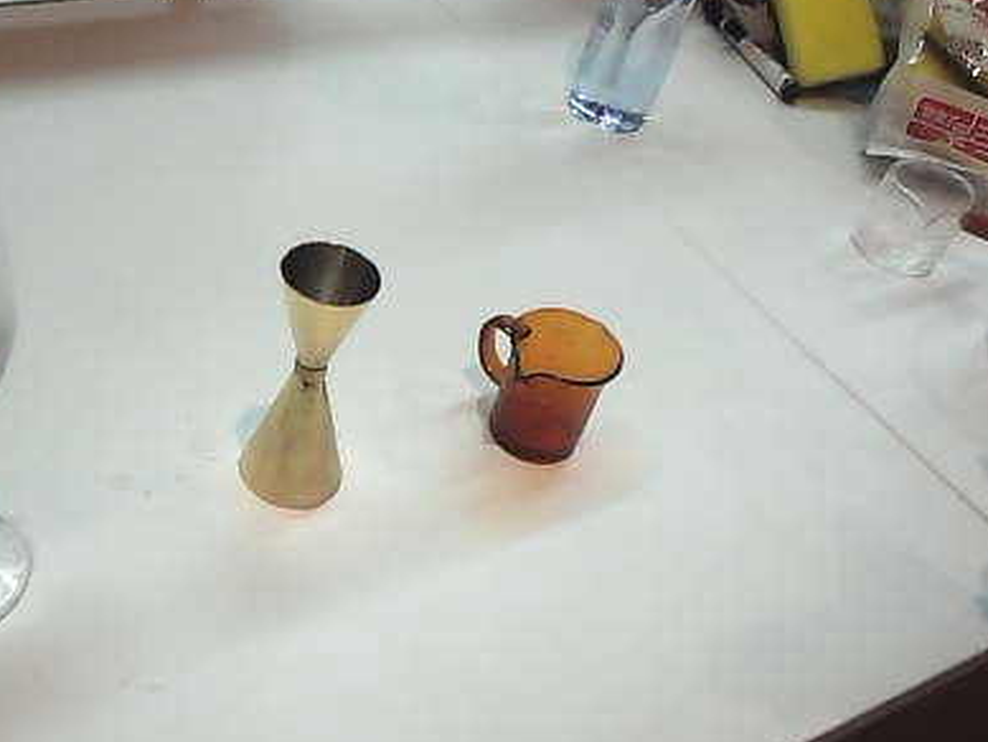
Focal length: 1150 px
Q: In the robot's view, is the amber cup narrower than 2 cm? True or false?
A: False
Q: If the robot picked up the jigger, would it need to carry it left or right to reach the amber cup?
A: Right
